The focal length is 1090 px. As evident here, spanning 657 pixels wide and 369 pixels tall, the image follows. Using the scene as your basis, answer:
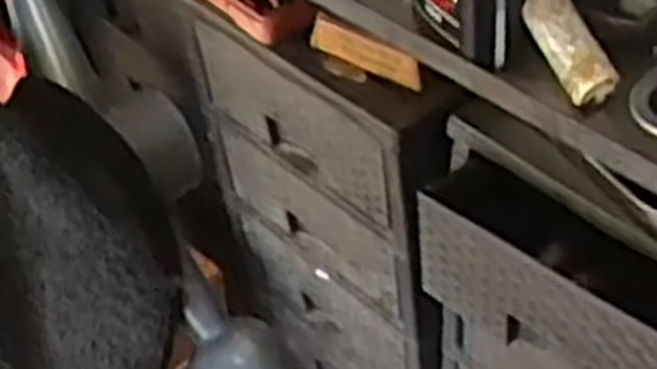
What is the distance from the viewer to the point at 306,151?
119.0 centimetres

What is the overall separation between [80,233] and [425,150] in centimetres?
83.2

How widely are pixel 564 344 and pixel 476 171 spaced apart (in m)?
0.182

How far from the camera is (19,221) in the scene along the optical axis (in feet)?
0.647

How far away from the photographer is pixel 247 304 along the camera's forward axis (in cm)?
149.5

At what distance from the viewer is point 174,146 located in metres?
1.515

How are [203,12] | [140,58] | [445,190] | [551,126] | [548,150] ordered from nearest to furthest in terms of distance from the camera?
[551,126] < [548,150] < [445,190] < [203,12] < [140,58]

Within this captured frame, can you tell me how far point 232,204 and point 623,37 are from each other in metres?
0.683

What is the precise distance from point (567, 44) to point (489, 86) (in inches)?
2.74

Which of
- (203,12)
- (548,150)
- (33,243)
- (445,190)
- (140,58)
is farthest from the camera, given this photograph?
(140,58)

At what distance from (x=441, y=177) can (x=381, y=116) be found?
0.080m

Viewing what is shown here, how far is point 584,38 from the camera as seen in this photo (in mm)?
821

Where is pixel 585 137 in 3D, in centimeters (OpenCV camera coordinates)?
(19.2, -3.5, 80.9)

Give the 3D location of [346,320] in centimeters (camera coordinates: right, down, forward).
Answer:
(2.2, 16.7, 134.0)

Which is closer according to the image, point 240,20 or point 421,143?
point 421,143

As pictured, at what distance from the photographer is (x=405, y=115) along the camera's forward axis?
1013mm

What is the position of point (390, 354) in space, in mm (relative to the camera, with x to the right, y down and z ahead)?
(72, 199, 1277)

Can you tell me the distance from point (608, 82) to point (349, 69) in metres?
0.325

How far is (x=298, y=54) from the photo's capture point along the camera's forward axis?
109.2cm

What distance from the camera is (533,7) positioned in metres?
0.854

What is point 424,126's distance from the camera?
100.0 centimetres

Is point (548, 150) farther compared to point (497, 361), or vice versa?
point (497, 361)

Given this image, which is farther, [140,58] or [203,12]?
[140,58]
